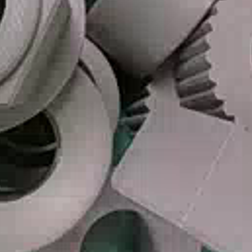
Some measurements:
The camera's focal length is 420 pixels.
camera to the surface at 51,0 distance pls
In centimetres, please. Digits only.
13.9
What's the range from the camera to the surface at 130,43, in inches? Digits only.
9.3
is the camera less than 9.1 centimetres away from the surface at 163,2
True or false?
false
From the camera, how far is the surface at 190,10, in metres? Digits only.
0.221
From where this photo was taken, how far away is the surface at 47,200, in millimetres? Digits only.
191
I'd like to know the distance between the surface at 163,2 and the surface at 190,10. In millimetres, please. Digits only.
15
